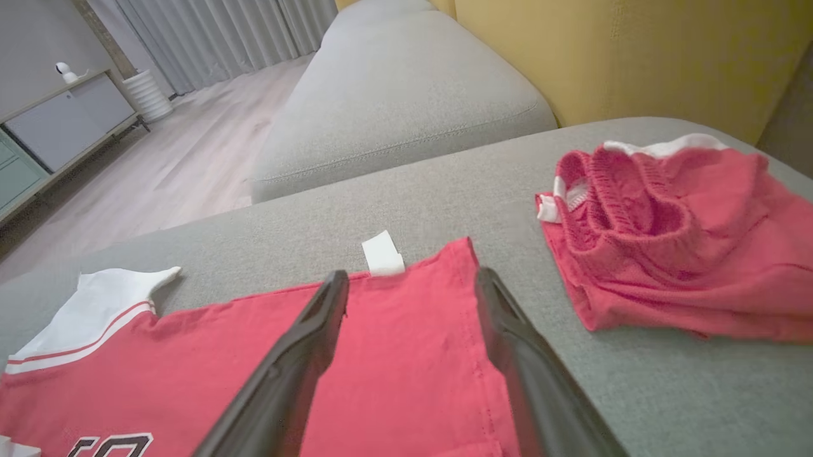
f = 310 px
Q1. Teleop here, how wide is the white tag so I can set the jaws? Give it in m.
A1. 0.026 m

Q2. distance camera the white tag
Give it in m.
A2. 0.254 m

